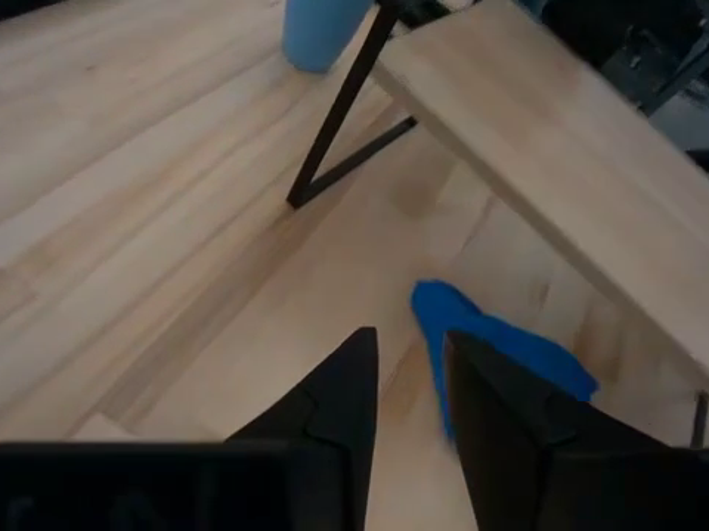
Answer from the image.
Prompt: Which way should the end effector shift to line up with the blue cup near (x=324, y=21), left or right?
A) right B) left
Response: B)

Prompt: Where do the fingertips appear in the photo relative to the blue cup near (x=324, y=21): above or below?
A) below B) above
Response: A)

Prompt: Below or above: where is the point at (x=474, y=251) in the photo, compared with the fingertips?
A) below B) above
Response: B)

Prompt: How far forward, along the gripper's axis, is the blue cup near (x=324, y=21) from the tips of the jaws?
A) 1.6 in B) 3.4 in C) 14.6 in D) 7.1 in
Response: C)

